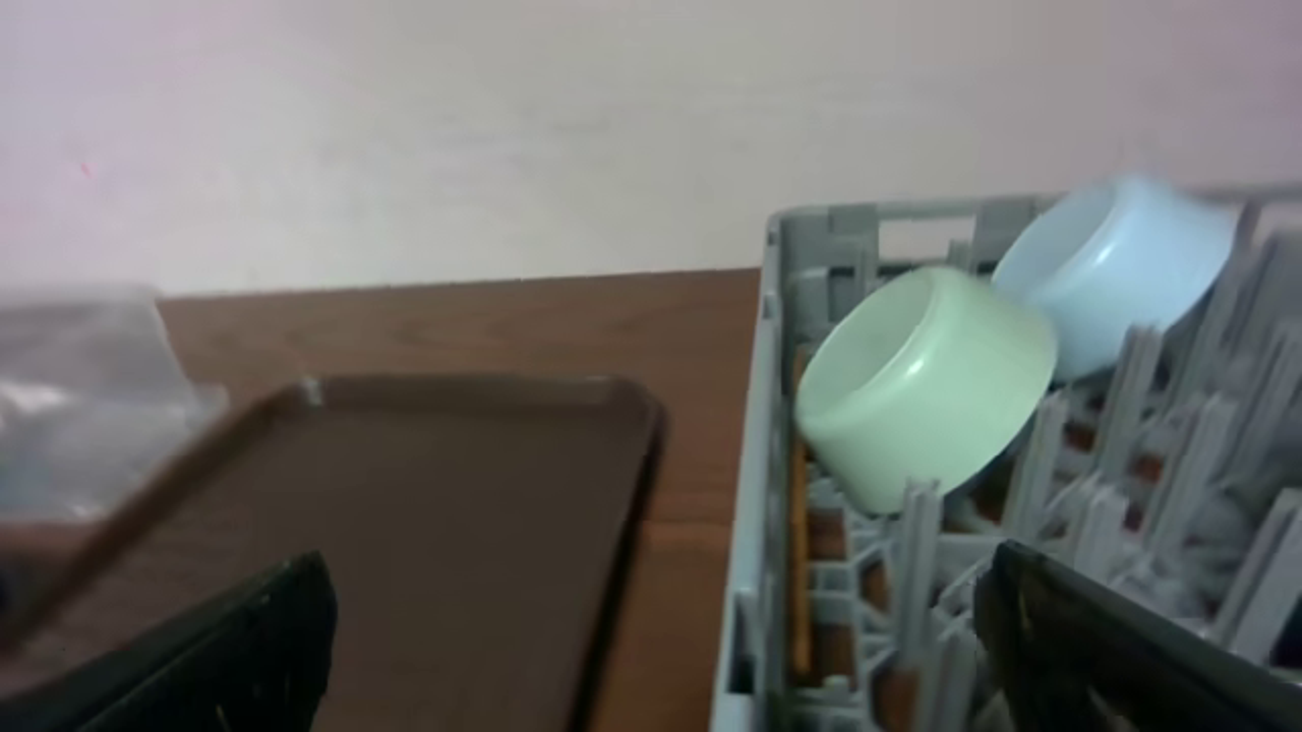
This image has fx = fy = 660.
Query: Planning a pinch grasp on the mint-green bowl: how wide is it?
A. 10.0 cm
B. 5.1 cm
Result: A. 10.0 cm
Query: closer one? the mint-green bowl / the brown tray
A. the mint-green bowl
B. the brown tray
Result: A. the mint-green bowl
